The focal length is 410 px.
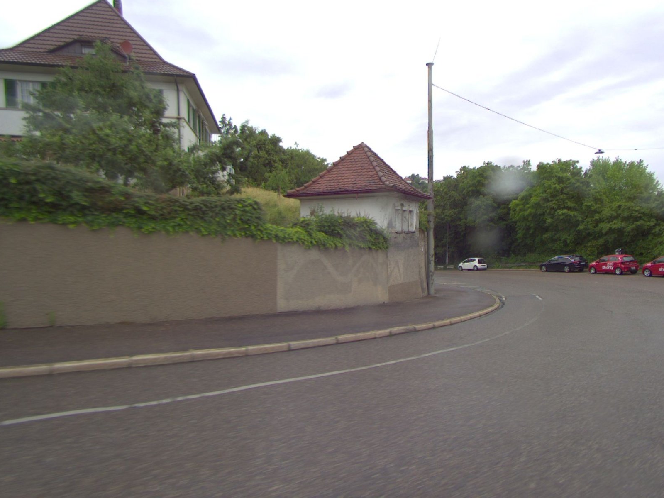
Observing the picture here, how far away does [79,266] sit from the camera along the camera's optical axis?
300 inches

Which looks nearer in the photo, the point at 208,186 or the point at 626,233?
the point at 208,186

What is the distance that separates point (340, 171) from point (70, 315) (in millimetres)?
9995

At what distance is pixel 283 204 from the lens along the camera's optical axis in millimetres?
19486

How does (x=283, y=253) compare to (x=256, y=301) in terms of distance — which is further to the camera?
(x=283, y=253)

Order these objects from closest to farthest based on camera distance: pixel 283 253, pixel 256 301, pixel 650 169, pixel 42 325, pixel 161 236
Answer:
pixel 42 325 → pixel 161 236 → pixel 256 301 → pixel 283 253 → pixel 650 169

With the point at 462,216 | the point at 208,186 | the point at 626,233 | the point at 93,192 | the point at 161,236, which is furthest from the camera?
the point at 462,216

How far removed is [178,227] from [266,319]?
2638 mm

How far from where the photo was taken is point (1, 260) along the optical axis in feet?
23.1

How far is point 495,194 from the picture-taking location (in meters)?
50.4

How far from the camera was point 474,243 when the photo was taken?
171 ft

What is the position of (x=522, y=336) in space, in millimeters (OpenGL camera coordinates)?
(4019, -1769, -8331)

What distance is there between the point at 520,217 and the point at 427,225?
108ft

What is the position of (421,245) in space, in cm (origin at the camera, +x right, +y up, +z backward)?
(434, 17, -1943)

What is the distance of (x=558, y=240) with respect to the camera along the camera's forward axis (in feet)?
133

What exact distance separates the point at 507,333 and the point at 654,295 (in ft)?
39.4

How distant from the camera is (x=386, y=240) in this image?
14.0m

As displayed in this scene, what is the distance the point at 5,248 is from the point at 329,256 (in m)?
7.02

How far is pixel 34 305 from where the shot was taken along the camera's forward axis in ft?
23.7

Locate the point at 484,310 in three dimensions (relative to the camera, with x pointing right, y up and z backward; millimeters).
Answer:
(5049, -1959, -13202)

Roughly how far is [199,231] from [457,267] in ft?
145

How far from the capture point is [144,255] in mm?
8184

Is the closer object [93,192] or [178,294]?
[93,192]
